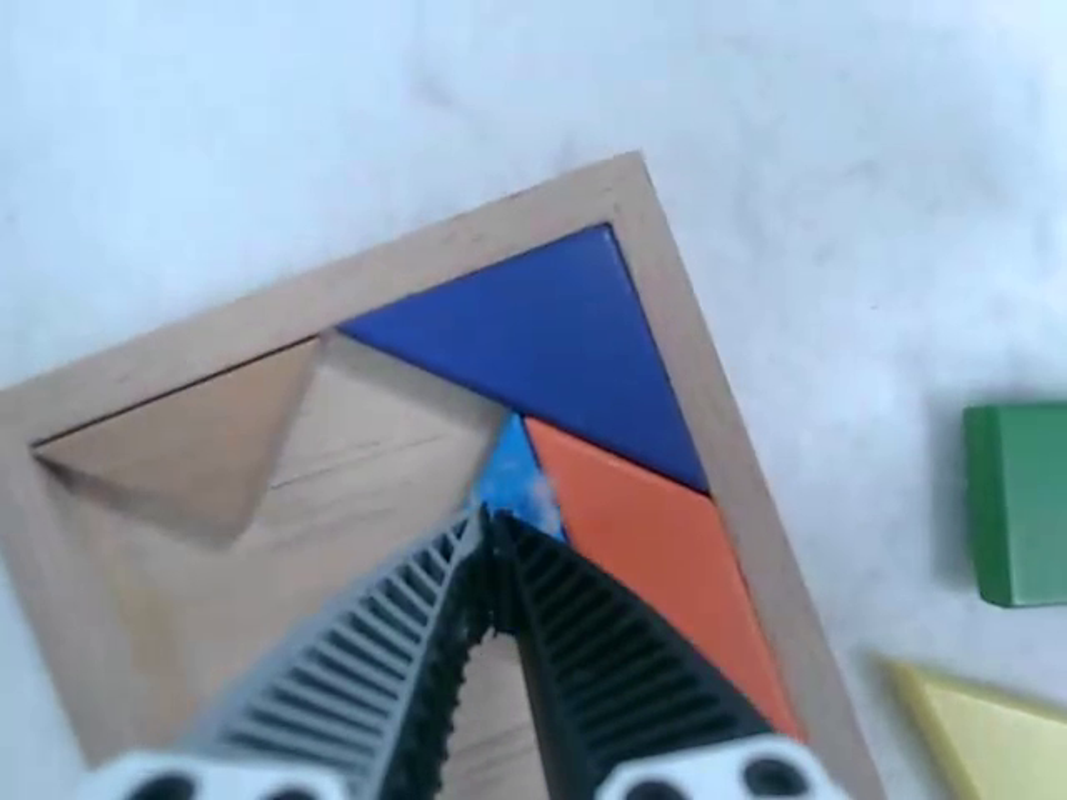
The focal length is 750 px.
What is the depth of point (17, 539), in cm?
12.1
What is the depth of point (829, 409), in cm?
13.8
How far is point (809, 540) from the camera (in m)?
0.137
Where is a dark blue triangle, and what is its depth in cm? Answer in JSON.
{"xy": [536, 332], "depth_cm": 12.4}
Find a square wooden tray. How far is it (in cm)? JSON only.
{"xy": [687, 329], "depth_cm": 12.7}
